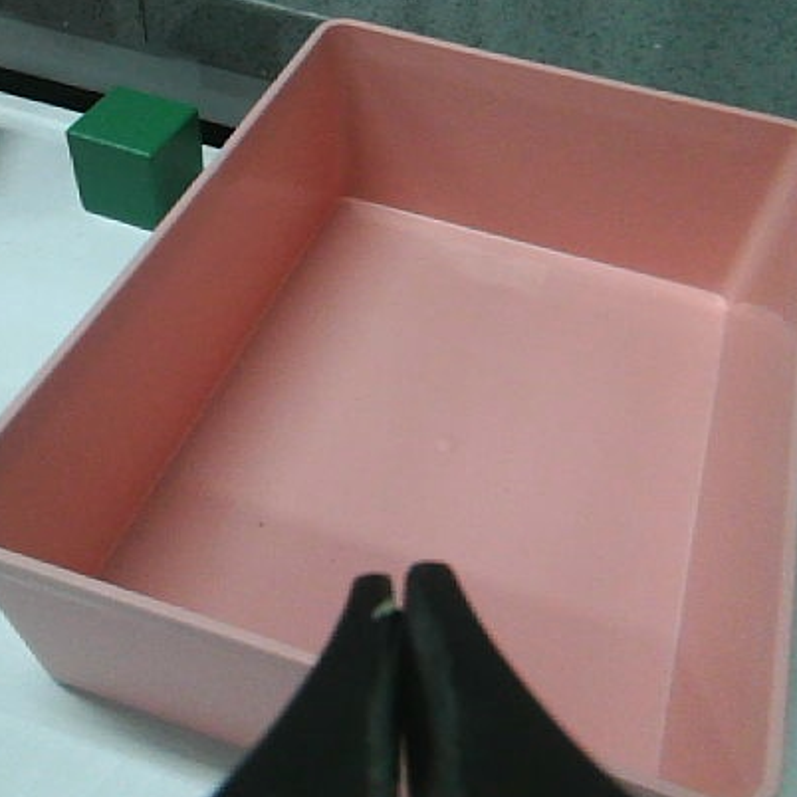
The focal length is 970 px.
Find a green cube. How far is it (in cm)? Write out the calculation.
Location: (135, 151)
Opposite edges: (115, 217), (150, 95)
Span in pixels = √((150 - 115)² + (217 - 95)²) = 127 px
Physical span ≈ 6.6 cm
Depth = focal length × physical span / span in pixels = 970 × 6.6 / 127 = 50.4 cm
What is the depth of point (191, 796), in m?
0.33
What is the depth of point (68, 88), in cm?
58.7
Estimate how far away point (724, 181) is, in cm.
47.0
